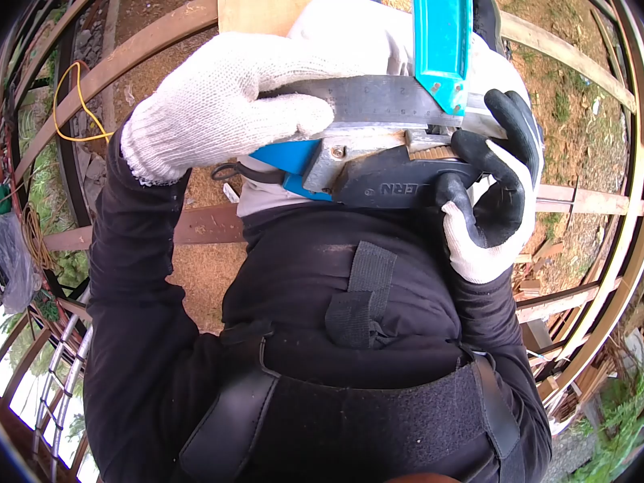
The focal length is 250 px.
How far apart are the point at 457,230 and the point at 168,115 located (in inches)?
7.63

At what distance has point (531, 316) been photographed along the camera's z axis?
2.515 feet

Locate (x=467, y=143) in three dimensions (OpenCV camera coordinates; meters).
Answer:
(0.093, -0.063, 0.130)

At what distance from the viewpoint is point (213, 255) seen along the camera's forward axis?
1.72 m

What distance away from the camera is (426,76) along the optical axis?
12.5 cm

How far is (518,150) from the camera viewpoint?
0.402ft

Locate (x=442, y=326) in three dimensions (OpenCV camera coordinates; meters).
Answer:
(0.121, 0.087, 0.218)

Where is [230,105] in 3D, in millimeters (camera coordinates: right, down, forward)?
(-51, -74, 113)

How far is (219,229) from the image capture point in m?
0.54

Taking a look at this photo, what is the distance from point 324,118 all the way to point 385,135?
0.151 feet

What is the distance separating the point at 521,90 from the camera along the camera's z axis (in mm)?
205

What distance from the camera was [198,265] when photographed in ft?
5.95

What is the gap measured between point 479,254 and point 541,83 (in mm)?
1854

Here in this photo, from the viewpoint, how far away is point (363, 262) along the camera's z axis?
0.686ft

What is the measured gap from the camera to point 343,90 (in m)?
0.15
